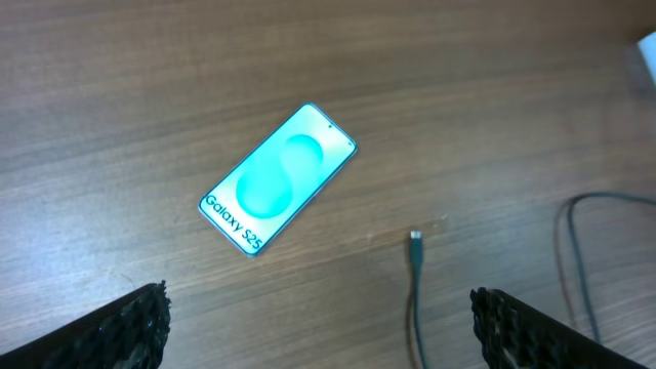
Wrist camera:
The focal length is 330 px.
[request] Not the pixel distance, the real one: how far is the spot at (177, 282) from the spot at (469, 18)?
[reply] about 42.2 centimeters
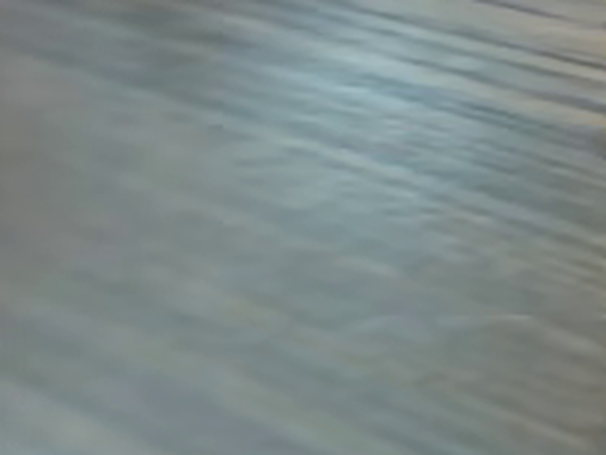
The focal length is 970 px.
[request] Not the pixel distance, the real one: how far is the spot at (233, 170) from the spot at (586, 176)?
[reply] about 6.4 centimeters
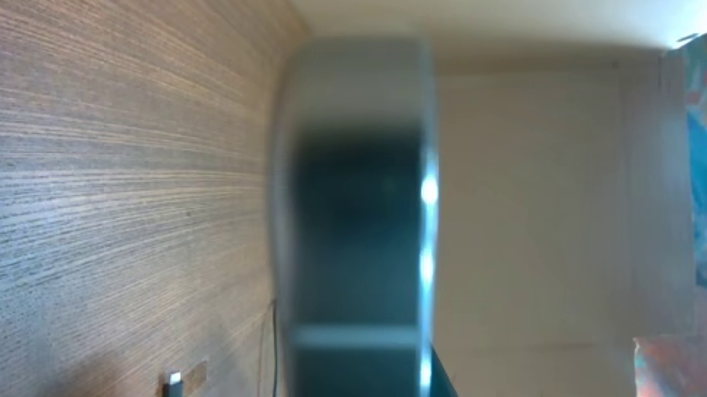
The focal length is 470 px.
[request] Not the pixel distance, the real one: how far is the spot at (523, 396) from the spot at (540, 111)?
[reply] about 66.0 centimeters
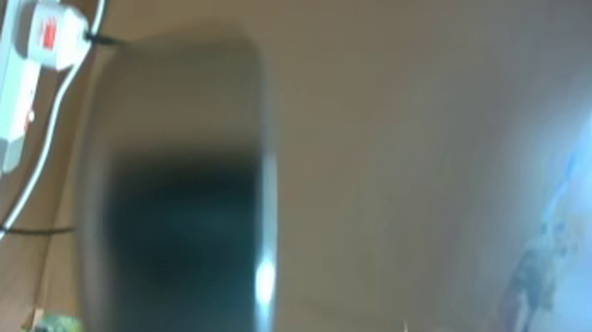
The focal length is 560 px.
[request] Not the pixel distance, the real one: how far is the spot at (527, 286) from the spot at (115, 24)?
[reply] about 260.1 centimeters
